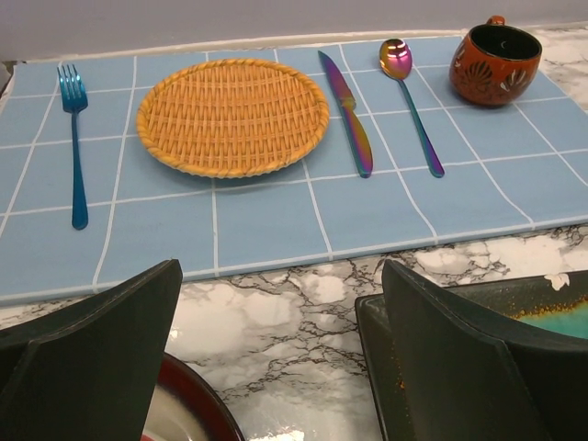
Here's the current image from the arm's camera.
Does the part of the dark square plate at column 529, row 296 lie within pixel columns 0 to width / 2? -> no
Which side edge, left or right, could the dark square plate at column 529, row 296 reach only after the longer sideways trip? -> left
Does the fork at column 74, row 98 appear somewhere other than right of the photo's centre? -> yes
